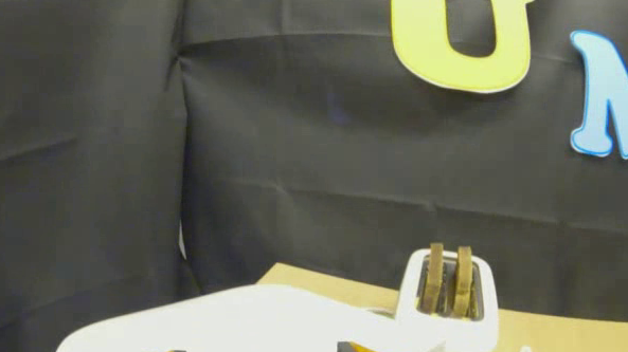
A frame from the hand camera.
> please estimate depth for the spot at (317, 227)
In meters, please. Tell me briefly.
Approximately 0.819 metres.
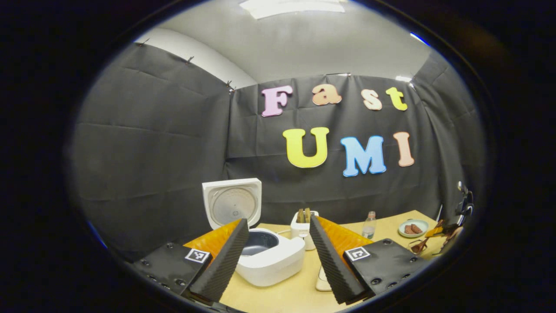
> please estimate depth for the spot at (373, 145)
In meters, please. Tell me briefly.
Approximately 0.870 metres.
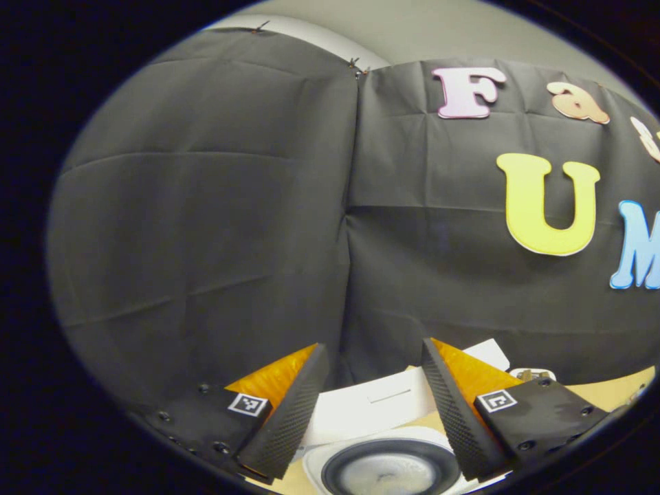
> please estimate depth for the spot at (511, 267)
In meters, please. Tell me briefly.
Approximately 0.472 metres.
